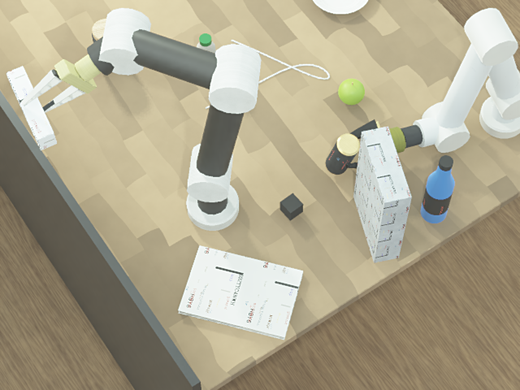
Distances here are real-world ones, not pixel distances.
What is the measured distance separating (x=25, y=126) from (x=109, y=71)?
548 millimetres

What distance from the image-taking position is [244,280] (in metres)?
2.714

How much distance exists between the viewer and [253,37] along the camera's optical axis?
3.051 m

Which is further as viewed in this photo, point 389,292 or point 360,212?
point 389,292

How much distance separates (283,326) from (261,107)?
22.73 inches

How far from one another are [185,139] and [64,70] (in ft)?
1.766

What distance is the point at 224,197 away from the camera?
266.1 cm

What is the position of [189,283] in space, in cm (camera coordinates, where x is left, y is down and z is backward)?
(15.6, 19.7, -271.1)

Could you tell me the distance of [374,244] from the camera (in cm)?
270.3

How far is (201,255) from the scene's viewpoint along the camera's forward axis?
274.4cm

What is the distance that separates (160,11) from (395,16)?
59.3 centimetres

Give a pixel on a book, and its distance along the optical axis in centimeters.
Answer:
(240, 292), 270.0 centimeters

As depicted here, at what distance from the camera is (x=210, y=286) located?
106.60 inches

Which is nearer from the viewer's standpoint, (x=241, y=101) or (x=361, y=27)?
(x=241, y=101)

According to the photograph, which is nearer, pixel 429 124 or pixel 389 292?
pixel 429 124

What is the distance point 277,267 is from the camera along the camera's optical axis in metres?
2.729

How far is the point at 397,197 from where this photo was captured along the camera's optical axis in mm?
2503

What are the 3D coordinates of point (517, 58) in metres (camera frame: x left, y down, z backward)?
(-0.852, -0.449, -4.033)

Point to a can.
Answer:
(342,153)
